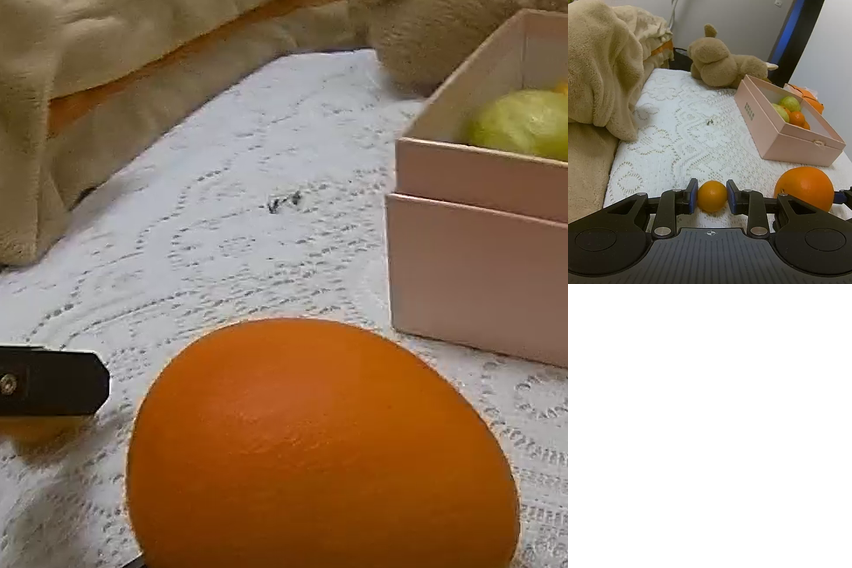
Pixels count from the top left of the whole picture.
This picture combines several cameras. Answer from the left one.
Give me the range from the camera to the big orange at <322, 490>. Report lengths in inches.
Around 3.5 inches

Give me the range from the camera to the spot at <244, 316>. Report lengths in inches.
Around 9.3 inches

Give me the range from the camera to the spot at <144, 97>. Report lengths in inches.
Around 16.3 inches

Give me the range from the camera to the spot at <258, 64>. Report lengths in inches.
Around 19.8 inches

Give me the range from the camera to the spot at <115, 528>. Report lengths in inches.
Around 6.7 inches

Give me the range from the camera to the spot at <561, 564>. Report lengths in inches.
Around 5.5 inches

